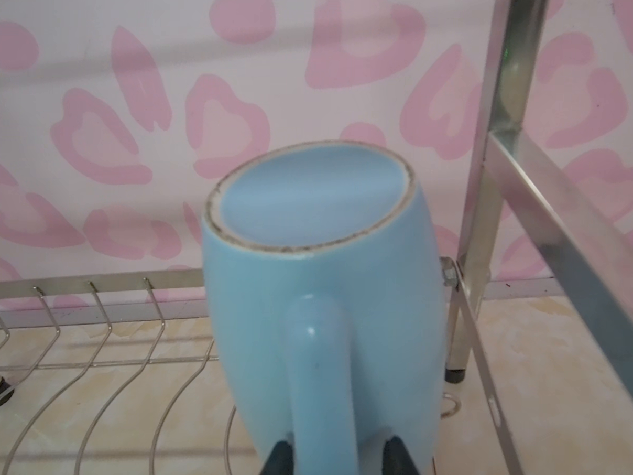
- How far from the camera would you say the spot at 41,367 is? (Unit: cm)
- 26 cm or so.
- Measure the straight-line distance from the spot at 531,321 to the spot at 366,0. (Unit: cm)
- Roughly 22 cm.
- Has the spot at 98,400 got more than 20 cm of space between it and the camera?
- yes
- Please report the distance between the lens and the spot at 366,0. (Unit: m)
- I'd say 0.20 m.
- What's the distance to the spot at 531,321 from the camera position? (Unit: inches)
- Around 9 in.
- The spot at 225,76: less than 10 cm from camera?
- no
